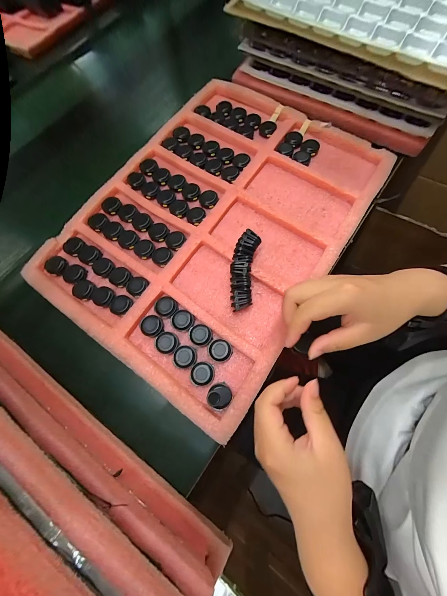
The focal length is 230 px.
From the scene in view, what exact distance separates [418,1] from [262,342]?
530mm

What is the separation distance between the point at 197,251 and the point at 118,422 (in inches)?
10.25

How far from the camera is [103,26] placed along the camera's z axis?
67.3 cm

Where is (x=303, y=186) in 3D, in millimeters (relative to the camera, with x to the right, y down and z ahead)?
(132, -185, 381)

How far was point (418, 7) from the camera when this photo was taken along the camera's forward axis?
1.052 ft

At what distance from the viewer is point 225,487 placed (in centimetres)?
72.3

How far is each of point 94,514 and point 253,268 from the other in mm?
290

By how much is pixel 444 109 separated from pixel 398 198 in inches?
19.06

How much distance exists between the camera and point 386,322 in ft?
0.709

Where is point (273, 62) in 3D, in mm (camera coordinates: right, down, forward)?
(87, -412, 404)

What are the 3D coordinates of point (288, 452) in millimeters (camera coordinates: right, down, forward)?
(51, 120, 180)

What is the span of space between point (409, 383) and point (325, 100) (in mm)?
473

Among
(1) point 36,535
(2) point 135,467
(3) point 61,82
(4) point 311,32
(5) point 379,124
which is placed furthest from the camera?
(3) point 61,82

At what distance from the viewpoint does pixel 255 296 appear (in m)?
0.328

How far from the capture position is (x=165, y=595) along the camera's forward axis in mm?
150

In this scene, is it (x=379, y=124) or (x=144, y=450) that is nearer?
(x=144, y=450)

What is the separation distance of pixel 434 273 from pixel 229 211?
0.274m

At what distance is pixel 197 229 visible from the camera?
13.81 inches

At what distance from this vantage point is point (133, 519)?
18.5cm

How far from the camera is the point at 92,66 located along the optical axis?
76.6 cm

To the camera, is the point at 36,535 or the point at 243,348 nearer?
the point at 36,535

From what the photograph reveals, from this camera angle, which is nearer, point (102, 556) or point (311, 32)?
point (102, 556)

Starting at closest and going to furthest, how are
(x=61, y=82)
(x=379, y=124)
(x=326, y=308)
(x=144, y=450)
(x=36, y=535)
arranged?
(x=36, y=535) → (x=326, y=308) → (x=144, y=450) → (x=379, y=124) → (x=61, y=82)
